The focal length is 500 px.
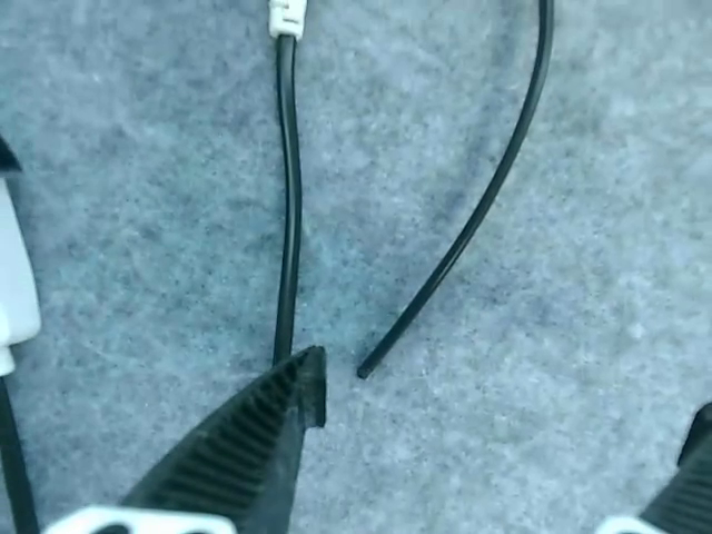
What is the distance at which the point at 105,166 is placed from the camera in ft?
0.46

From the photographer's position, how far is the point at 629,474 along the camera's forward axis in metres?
0.14

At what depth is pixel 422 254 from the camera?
0.14 meters

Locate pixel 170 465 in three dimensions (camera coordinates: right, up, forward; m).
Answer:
(-0.033, -0.033, 0.084)

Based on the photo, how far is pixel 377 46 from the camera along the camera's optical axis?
145 mm

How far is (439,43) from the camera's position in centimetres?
14.6

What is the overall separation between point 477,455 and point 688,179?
9.9 cm

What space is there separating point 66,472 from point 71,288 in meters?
0.05

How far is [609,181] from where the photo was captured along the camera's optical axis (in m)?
0.14

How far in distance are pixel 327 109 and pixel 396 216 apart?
0.04m

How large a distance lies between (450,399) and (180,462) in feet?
0.25

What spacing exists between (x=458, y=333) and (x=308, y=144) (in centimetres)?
6.8

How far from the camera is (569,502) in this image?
0.14m

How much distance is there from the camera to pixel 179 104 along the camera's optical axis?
14.3 cm

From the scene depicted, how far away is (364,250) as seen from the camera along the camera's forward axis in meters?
0.14

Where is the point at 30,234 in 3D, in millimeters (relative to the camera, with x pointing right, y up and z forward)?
(-93, 9, 140)

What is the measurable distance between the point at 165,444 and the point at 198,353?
0.085 feet

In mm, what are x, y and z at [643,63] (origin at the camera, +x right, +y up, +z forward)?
(80, 59, 146)
